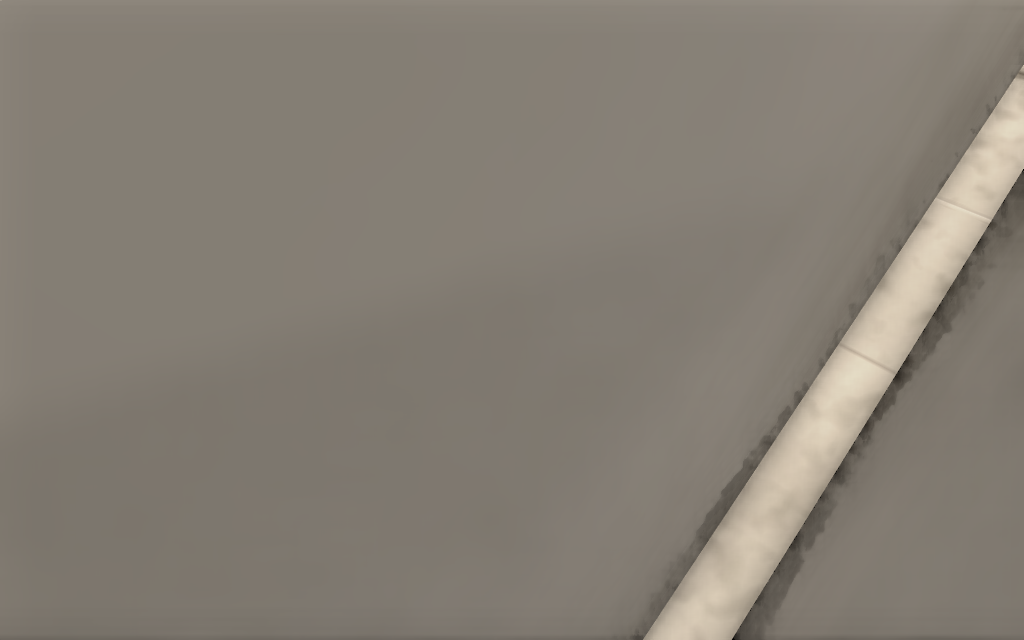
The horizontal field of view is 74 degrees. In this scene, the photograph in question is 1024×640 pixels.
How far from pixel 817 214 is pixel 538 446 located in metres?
0.186

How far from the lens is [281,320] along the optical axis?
0.212 ft

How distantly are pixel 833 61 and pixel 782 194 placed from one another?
42mm

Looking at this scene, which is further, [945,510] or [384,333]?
[945,510]

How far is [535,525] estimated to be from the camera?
173 mm

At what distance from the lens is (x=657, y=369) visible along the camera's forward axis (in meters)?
0.192

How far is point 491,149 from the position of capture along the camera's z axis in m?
0.077

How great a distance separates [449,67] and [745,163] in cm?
11.2

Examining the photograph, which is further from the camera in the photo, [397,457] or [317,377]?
[397,457]

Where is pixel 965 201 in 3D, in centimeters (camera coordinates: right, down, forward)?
(68.0, -17.8, 102.6)

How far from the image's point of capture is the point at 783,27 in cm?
13.3

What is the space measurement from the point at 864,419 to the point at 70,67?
3.270 feet

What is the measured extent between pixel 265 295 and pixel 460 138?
0.085 ft

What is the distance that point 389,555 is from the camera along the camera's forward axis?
11.1 cm

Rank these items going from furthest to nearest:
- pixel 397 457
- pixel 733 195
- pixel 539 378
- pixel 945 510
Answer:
1. pixel 945 510
2. pixel 733 195
3. pixel 539 378
4. pixel 397 457

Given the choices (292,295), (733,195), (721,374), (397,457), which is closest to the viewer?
(292,295)

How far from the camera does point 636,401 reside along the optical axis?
7.53 inches

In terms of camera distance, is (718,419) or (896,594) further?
(718,419)

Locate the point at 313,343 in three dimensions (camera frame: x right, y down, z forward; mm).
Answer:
(-20, 2, 70)

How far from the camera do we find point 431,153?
6.9 cm

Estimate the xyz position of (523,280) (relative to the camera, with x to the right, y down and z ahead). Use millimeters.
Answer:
(2, -6, 100)

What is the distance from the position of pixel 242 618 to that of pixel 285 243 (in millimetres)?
53

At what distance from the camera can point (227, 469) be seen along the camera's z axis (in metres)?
0.069
